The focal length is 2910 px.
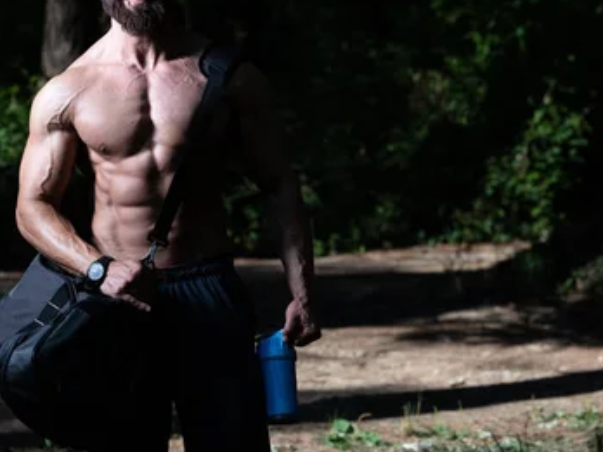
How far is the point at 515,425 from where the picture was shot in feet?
49.5

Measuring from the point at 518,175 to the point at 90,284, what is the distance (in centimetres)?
2189

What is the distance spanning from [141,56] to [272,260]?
19.6m

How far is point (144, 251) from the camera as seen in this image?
7815 millimetres

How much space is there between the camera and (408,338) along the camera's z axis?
20559 millimetres

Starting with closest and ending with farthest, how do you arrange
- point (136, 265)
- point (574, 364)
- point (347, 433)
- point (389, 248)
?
point (136, 265) → point (347, 433) → point (574, 364) → point (389, 248)

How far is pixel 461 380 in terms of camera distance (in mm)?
17816

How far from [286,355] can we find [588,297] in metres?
14.8

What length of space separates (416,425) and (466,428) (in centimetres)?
31

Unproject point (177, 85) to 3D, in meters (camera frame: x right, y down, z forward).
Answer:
(-0.33, -0.38, 7.81)

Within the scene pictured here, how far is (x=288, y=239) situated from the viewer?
7.97m

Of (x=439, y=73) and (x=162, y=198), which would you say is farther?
(x=439, y=73)

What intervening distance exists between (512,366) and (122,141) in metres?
11.1

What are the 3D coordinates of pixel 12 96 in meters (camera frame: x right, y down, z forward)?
(-2.81, -1.27, 28.30)

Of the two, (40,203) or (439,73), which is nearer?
(40,203)

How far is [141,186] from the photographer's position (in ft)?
25.5

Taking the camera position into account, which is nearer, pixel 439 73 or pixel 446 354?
pixel 446 354

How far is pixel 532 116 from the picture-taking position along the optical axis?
29.0 metres

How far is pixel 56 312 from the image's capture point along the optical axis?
7.44 m

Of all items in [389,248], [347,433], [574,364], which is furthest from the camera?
[389,248]

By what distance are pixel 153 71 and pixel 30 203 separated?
49 cm

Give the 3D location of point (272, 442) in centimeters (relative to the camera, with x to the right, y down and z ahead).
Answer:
(-14, 106, 1422)

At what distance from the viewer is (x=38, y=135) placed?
25.7 feet
